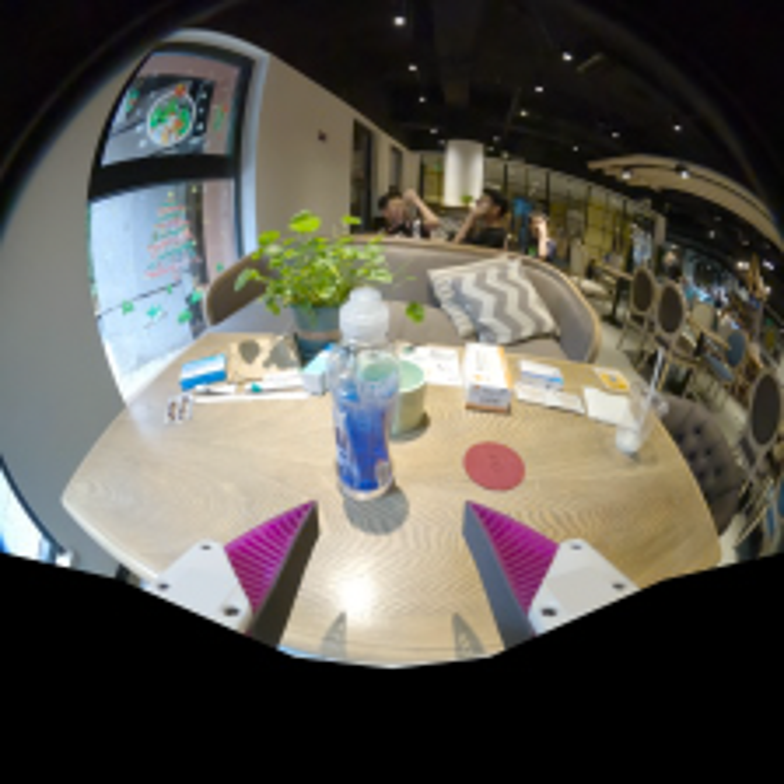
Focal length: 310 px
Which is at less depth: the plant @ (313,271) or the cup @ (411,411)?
cup
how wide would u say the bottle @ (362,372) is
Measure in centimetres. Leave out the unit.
5.7
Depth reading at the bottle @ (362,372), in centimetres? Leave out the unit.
26.0
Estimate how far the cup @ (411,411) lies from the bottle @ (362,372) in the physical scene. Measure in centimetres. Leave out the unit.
18.9
